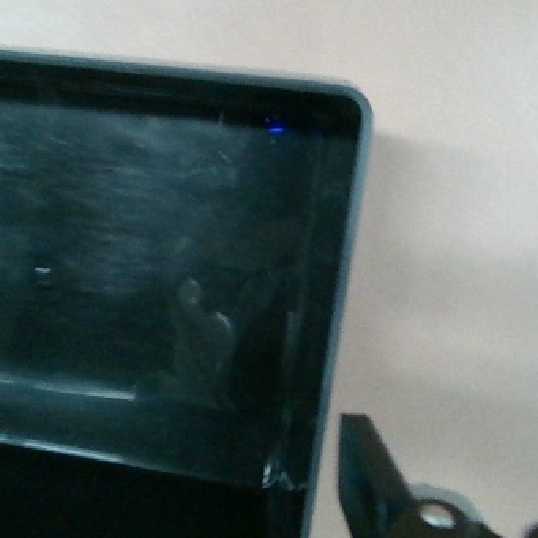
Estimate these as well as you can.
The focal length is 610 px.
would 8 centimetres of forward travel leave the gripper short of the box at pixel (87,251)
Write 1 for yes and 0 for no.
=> 1
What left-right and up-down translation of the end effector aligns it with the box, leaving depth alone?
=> 5.5 centimetres to the left, 1.4 centimetres up.
